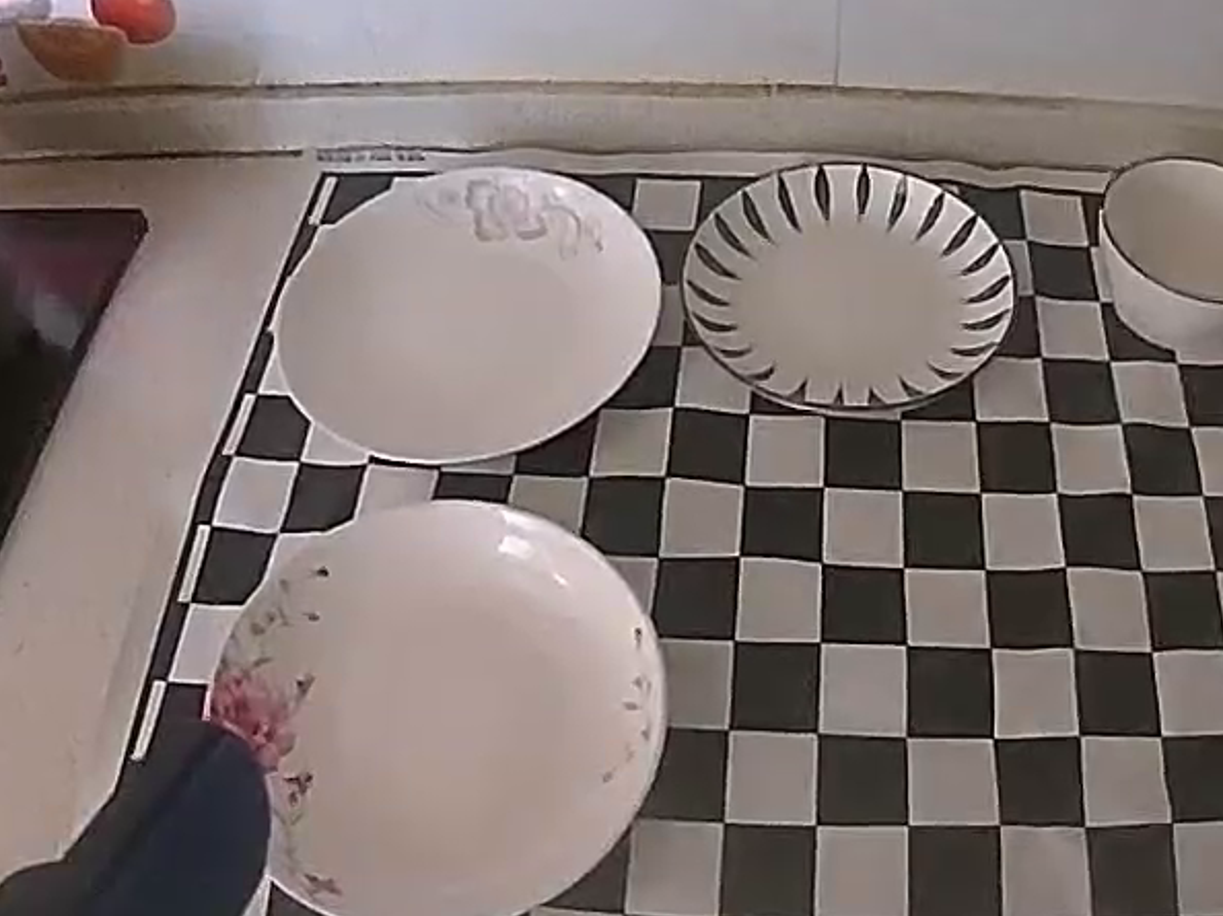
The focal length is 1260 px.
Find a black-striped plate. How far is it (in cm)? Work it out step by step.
Position in the image: (849, 285)
Edge pixels: (684, 288), (1014, 288)
Size in pixels = 1014 − 684 = 330 px
Real size ≈ 16.3 cm
Distance from the camera = focal length × real size / size in pixels = 1260 × 16.3 / 330 = 62.2 cm
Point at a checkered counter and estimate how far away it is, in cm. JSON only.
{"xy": [979, 816], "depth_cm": 45.2}
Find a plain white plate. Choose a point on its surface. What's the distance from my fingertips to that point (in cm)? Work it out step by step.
Where the fingertips would meet: at (783, 688), depth ≈ 13.1 cm
Plain white plate: at (468, 315), depth ≈ 60.8 cm
Forward = object depth − fingertip depth = 60.8 − 13.1 = 47.7 cm
Right of the fingertips ≈ -15.6 cm
Down from the fingertips ≈ -5.6 cm
Straight-line distance = √(forward² + right² + down²) = √(47.7² + (-15.6)² + (-5.6)²) = 50.5 cm
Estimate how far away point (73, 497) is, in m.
0.537
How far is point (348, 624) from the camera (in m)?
0.477
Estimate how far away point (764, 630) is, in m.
0.501
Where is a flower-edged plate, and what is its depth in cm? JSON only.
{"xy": [443, 713], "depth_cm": 46.6}
